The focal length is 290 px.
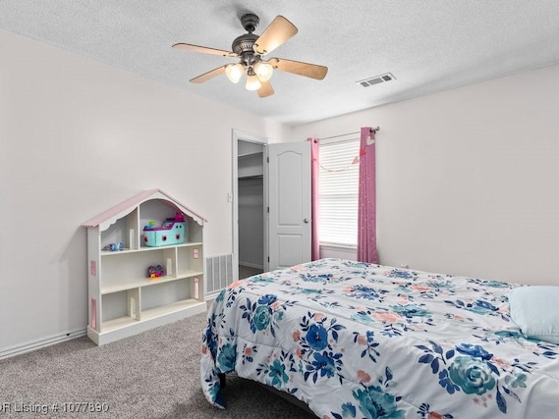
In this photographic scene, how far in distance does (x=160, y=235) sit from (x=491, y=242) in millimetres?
3480

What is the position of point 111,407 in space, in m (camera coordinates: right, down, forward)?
(-0.98, 1.16, 1.65)

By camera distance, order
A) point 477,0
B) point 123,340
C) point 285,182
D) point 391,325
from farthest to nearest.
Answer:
point 285,182 → point 123,340 → point 477,0 → point 391,325

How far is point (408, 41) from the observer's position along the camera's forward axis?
2442 mm

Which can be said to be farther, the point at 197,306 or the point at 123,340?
the point at 197,306

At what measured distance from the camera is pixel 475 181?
326 cm

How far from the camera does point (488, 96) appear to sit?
125 inches

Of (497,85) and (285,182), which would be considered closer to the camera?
(497,85)

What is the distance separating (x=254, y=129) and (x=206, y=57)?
171 cm

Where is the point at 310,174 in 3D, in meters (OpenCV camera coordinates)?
(0.46, -0.53, 4.35)

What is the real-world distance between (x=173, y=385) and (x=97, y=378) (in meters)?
0.54

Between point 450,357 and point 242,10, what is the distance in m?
2.31

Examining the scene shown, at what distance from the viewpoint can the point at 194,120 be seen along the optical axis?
3532 millimetres

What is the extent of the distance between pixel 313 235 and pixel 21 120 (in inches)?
140

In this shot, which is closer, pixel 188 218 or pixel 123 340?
pixel 123 340

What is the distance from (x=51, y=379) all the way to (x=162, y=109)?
2636mm

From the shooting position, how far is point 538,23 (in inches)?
87.2

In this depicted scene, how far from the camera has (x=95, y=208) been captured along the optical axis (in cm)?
270

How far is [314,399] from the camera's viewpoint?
135cm

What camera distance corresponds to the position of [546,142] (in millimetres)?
2881

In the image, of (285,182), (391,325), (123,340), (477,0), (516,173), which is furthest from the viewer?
(285,182)

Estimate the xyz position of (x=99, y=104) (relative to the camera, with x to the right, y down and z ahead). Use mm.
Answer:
(-1737, -1013, 2730)

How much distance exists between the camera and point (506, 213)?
121 inches
